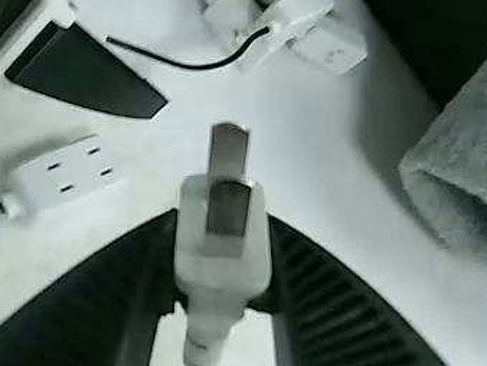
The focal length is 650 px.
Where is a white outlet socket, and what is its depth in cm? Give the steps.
Pixel: (64, 170)
Edge pixels: (1, 201), (111, 154)
Size in pixels = sqrt((111 - 1)^2 + (201 - 154)^2) = 120 px
True size: about 5.7 cm
Distance from the camera = focal length * true size / size in pixels = 650 * 5.7 / 120 = 30.9 cm
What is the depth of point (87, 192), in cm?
30.4
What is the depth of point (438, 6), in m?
0.518
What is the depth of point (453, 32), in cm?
51.3
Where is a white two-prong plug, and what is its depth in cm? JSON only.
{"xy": [222, 224], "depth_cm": 11.7}
